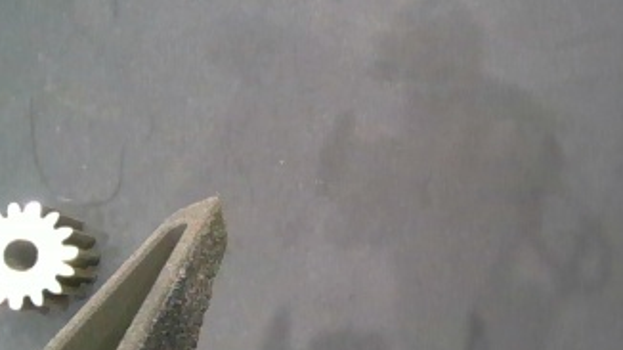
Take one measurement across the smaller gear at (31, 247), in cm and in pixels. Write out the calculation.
Physical size ≈ 4.9 cm
Edge pixels: (31, 203), (31, 306)
Size in pixels = 306 − 203 = 103 px
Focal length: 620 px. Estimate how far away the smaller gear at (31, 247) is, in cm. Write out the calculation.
Distance = focal length × physical size ÷ size in pixels = 620 × 4.9 ÷ 103 = 29.5 cm
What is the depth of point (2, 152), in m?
0.32
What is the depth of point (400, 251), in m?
0.34
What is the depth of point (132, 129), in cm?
33.2
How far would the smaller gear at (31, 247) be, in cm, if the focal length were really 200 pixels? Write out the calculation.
Distance = focal length × physical size ÷ size in pixels = 200 × 4.9 ÷ 103 = 9.5 cm
